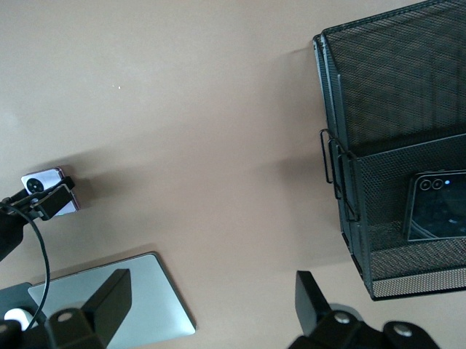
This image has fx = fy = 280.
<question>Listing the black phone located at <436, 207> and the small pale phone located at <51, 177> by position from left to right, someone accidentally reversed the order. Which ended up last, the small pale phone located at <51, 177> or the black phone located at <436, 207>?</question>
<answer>the small pale phone</answer>
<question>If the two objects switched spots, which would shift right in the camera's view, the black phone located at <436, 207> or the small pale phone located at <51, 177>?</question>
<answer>the small pale phone</answer>
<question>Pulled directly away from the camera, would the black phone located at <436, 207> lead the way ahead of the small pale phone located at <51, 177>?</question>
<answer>no</answer>
